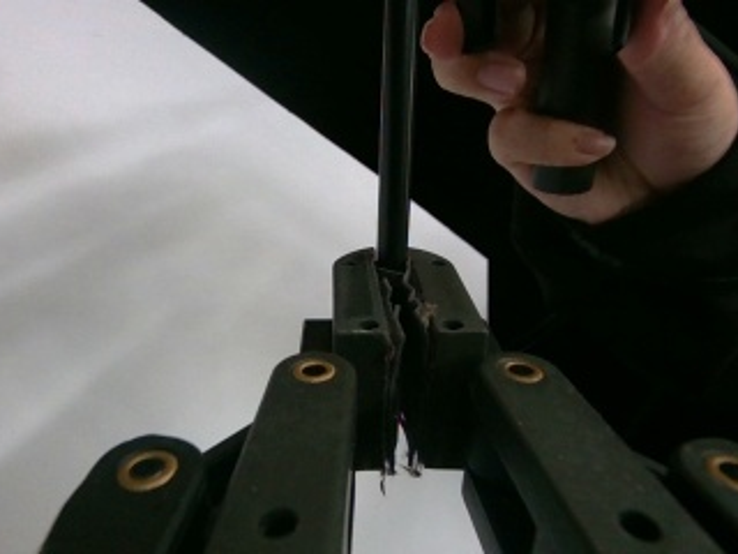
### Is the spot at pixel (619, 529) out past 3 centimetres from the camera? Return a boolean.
True

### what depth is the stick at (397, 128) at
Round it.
10 centimetres.

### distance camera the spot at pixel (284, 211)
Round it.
35 centimetres.

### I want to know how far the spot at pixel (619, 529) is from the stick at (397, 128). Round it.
8 centimetres.

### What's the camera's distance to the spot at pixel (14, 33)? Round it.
31 centimetres.

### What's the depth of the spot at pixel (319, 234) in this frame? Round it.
36 centimetres.

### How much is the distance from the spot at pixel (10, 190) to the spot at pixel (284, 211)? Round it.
17 centimetres.

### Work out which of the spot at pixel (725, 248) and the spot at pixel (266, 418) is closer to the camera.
The spot at pixel (266, 418).

